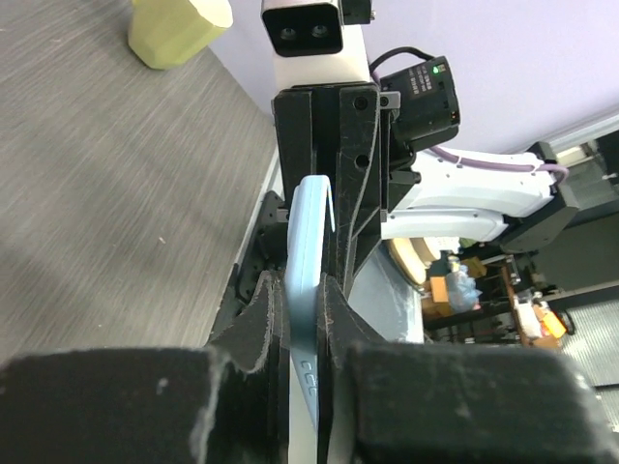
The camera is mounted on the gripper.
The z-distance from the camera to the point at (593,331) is 145 in.
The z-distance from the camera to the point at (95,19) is 17 in.
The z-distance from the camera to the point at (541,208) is 17 in.
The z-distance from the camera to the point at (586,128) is 27 in.
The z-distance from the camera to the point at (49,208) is 12 in.
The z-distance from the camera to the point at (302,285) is 5 in.
